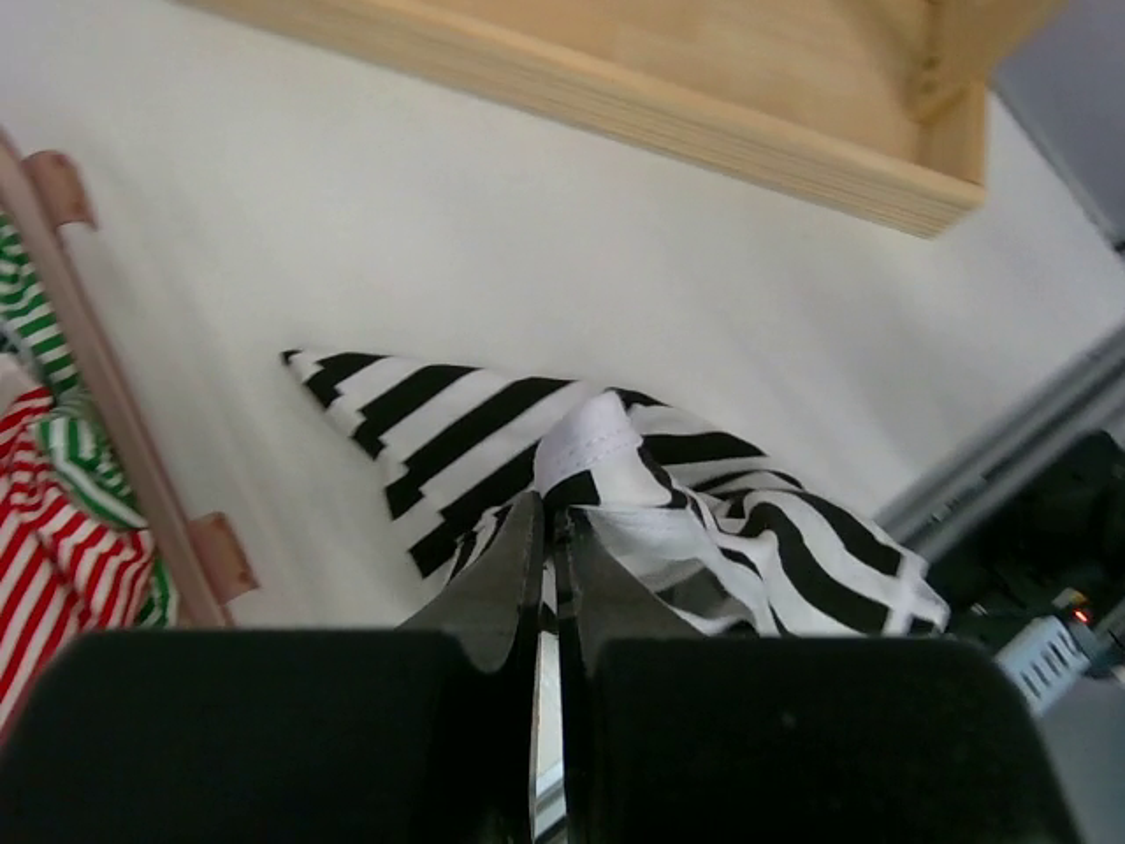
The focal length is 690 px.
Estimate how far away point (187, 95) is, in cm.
44.0
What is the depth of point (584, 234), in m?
0.470
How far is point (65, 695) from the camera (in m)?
0.032
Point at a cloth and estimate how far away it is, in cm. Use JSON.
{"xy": [751, 510], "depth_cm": 38.2}
